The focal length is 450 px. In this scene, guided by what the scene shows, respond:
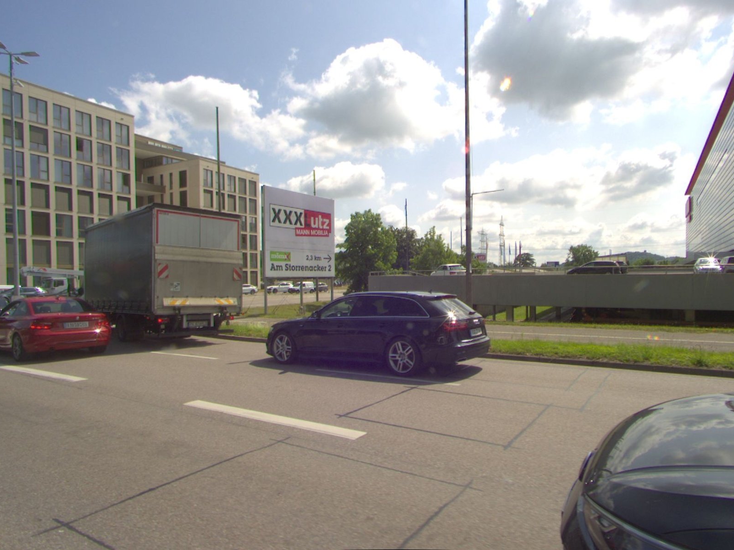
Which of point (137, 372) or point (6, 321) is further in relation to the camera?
point (6, 321)

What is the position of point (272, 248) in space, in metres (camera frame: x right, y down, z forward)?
(-4.53, -1.22, 22.19)

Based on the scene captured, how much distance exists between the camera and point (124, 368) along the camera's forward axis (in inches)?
360

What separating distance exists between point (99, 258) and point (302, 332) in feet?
32.1

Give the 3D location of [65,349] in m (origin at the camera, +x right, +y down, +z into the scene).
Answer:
(-7.99, 1.92, 12.48)

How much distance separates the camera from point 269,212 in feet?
72.4

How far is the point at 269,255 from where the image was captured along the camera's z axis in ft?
72.5

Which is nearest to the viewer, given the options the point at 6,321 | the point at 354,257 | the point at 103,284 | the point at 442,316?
the point at 442,316

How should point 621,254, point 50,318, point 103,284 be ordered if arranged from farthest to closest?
point 621,254 → point 103,284 → point 50,318

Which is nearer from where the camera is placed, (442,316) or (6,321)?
(442,316)

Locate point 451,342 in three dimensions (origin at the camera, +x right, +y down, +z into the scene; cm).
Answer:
(140, 107, 738)

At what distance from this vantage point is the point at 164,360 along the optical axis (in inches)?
405

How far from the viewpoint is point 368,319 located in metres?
8.19

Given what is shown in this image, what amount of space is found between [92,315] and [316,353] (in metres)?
6.02

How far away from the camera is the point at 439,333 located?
7.43 metres

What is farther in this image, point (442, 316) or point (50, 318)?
point (50, 318)

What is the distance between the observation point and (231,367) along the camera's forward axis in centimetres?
913

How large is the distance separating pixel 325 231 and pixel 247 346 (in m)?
13.3

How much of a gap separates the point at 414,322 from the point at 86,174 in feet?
239

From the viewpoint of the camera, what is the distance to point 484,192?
14.9 metres

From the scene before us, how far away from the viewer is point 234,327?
50.6 feet

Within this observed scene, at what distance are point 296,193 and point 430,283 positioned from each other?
29.6 feet

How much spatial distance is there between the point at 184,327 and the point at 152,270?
1937 millimetres
